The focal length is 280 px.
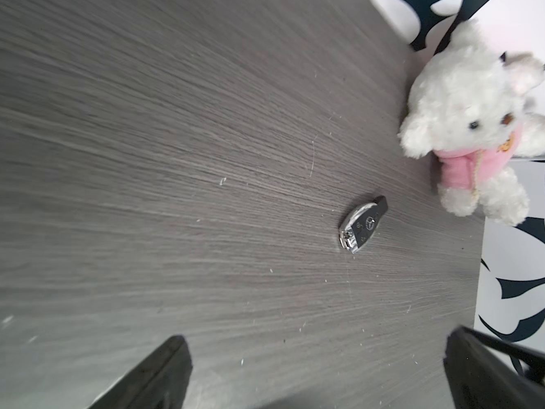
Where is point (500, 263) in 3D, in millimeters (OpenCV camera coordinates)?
(547, 133, 587)

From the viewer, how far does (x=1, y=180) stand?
136 millimetres

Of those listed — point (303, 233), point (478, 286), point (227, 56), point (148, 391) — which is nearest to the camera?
point (148, 391)

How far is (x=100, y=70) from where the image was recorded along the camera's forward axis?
6.01 inches

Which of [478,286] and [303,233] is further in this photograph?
[478,286]

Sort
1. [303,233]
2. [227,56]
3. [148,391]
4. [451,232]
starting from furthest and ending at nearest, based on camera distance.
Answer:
[451,232]
[303,233]
[227,56]
[148,391]

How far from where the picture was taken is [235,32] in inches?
7.66

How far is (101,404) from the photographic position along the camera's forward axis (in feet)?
0.240

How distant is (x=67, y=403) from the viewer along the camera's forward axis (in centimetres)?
15.4

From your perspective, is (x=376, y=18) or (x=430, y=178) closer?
(x=376, y=18)

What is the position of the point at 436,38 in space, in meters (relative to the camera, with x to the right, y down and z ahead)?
(0.234, -0.222, 0.356)

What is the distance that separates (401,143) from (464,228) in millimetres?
311

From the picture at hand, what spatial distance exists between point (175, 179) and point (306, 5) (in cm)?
17.9

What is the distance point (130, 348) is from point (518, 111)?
411 mm

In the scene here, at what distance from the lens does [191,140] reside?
0.181 meters

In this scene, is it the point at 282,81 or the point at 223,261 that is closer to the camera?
the point at 223,261

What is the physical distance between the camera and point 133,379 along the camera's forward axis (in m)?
0.080

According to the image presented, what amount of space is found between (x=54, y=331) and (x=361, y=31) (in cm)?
32.9

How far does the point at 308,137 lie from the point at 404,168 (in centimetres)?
17.7

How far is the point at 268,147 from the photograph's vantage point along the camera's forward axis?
215mm

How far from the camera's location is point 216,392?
0.200m

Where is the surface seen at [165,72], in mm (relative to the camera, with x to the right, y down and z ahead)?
(-61, -73, 170)

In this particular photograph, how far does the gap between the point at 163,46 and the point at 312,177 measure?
0.139 meters
